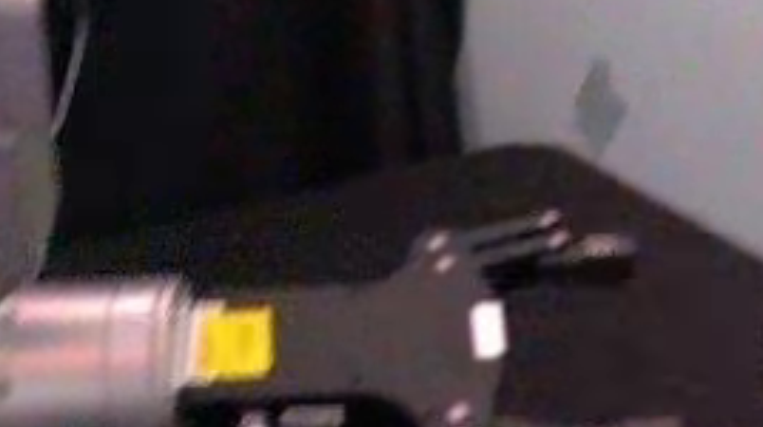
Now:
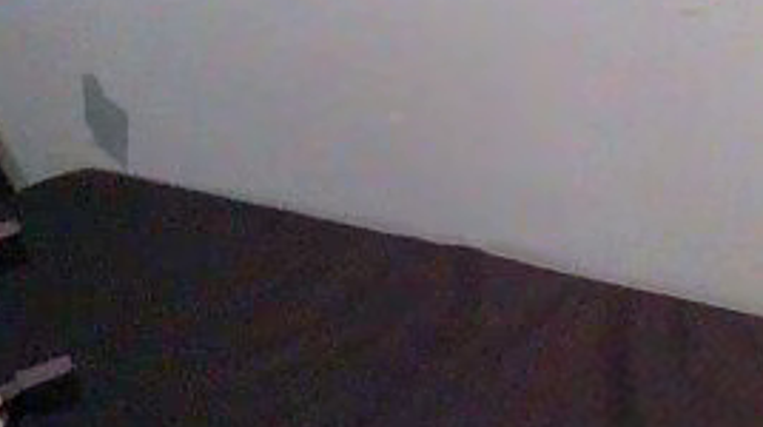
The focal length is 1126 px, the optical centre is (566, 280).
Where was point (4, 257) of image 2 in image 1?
[609, 274]
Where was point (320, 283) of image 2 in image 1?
out of view
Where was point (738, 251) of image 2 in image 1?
out of view
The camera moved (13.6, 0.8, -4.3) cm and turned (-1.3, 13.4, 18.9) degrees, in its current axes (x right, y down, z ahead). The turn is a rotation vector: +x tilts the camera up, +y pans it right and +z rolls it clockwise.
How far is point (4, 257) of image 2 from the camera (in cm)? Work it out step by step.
In image 1: (609, 274)
Lens distortion: small
Corrected for the turn = (609, 274) rotated by (1.3, -13.4, -18.9) degrees = (339, 278)
Parallax in x = 339 - 4 = 335 px
Pixels from centre = 339 - 566 = -227 px
Depth = (focal length · move right - pixels from centre · move ahead) / parallax = (1126 · 13.6 - (-227) · (-4.3)) / 335 = (15313.6 - 976.1) / 335 = 14337.5 / 335 = 42.8 cm
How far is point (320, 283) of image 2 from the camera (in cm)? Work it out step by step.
In image 1: out of view, so can't triangulate
Depth ≈ 62.8 cm
